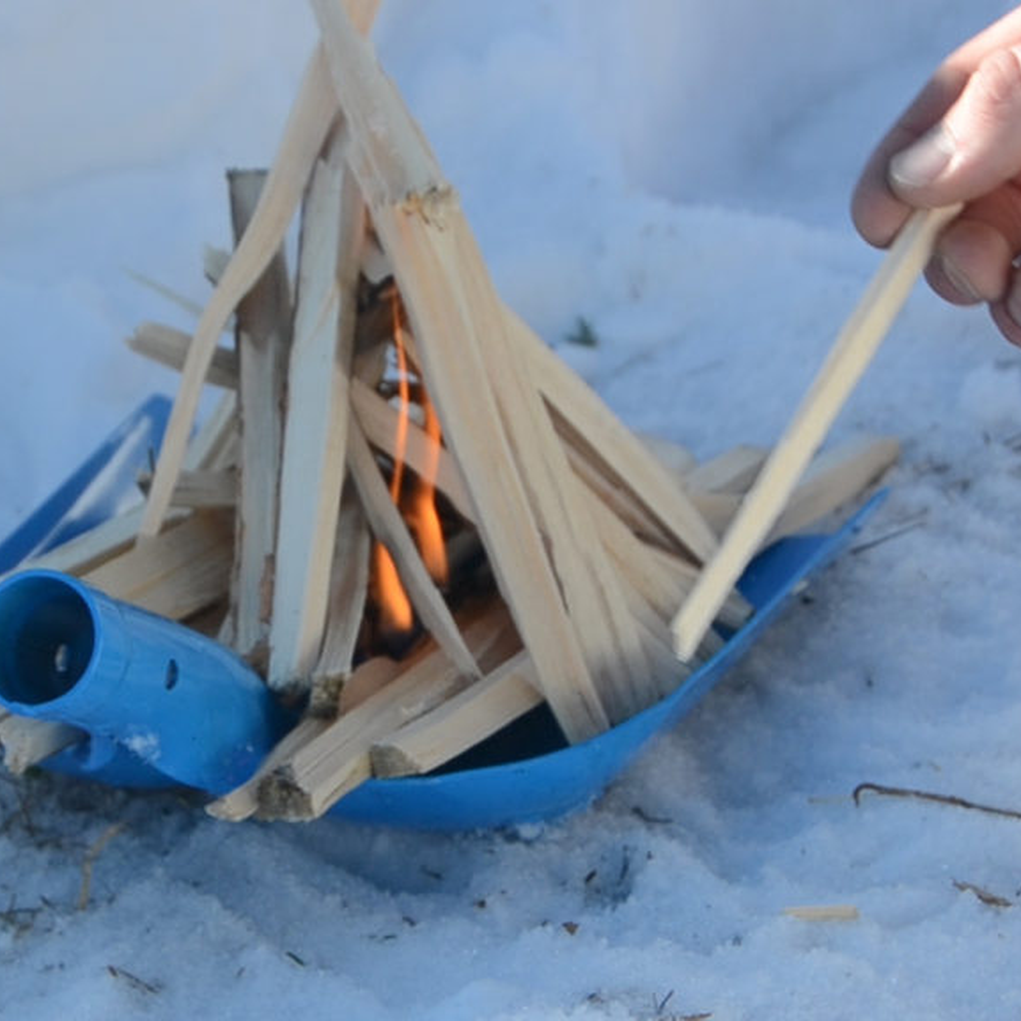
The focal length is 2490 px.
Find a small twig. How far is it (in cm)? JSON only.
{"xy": [968, 805], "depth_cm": 73.3}
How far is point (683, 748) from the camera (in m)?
0.80
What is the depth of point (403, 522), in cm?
75.7
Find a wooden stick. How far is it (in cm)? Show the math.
Pixel: (318, 424)
Opposite edges: (289, 690), (339, 135)
Apparent size = √((339 − 289)² + (690 − 135)²) = 557 px
Actual size ≈ 16.5 cm
Distance = focal length × actual size ÷ apparent size = 2490 × 16.5 ÷ 557 = 73.8 cm
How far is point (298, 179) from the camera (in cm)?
74.1
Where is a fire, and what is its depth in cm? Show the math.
Pixel: (410, 504)
Opposite edges: (399, 303), (399, 642)
Apparent size = 642 − 303 = 339 px
Actual size ≈ 10.4 cm
Distance = focal length × actual size ÷ apparent size = 2490 × 10.4 ÷ 339 = 76.4 cm
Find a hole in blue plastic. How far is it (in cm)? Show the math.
Pixel: (32, 640)
Opposite edges: (2, 701), (62, 582)
Apparent size = √((62 − 2)² + (701 − 582)²) = 133 px
Actual size ≈ 3.6 cm
Distance = focal length × actual size ÷ apparent size = 2490 × 3.6 ÷ 133 = 67.4 cm
